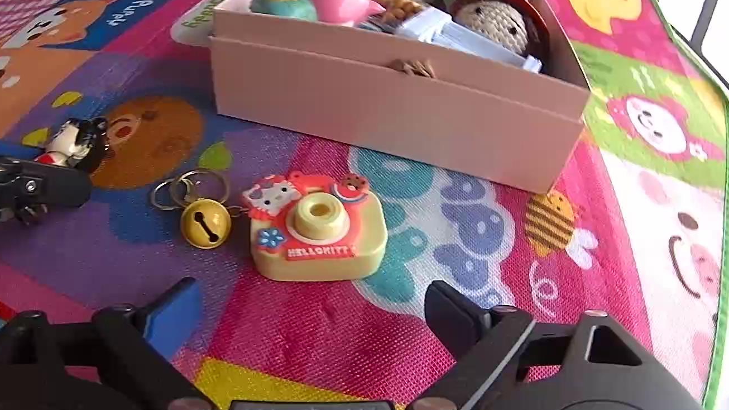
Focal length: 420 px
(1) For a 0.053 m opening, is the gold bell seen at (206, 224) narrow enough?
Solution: yes
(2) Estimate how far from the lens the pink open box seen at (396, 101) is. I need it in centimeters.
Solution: Around 19.9 cm.
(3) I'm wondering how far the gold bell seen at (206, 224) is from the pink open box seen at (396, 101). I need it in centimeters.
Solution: About 10.7 cm, straight-line.
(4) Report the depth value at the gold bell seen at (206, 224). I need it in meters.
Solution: About 0.167 m.
